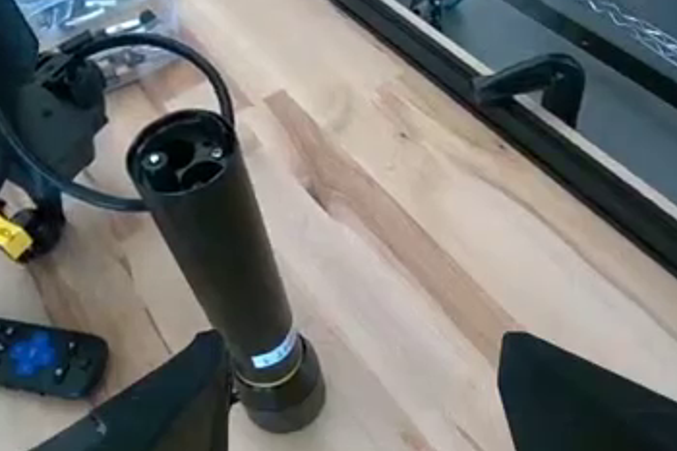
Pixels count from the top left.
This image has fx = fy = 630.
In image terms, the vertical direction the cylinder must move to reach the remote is down.
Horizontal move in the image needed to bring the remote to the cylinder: right.
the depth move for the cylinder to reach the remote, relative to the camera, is farther
